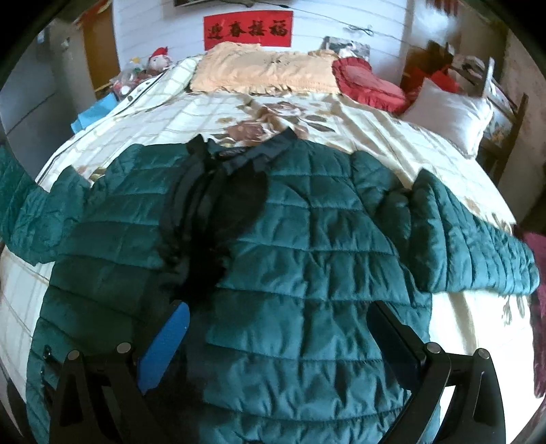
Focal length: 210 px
Operator: What distance separates pixel column 213, row 173 from the camera? Measure in mm. No need to be exact.
Robot: 238 millimetres.
Operator: Along the optical axis, what's the offset from pixel column 405, row 360 to pixel column 129, row 332? Measure in mm. No need to be exact.
Robot: 69 millimetres.
Operator: Which object, pixel column 273, row 198 or pixel column 311, row 73, has more distance to the camera?
Robot: Pixel column 311, row 73.
Operator: How far does pixel column 324, row 391 lie from the point of view of this shot? Measure in mm. No need to be exact.
Robot: 119 millimetres.
Operator: What's the depth to pixel column 435, row 164? Measure in mm. No need to be exact.
Robot: 356 millimetres.
Operator: I need the actual distance from pixel column 129, row 332 to pixel column 435, row 164, not the on-screen one. Measure in mm. No need to be exact.
Robot: 596 millimetres.
Operator: Please determine how far apart pixel column 311, row 73 and pixel column 405, row 360 are. Measure in mm. No need to be exact.
Robot: 983 millimetres.
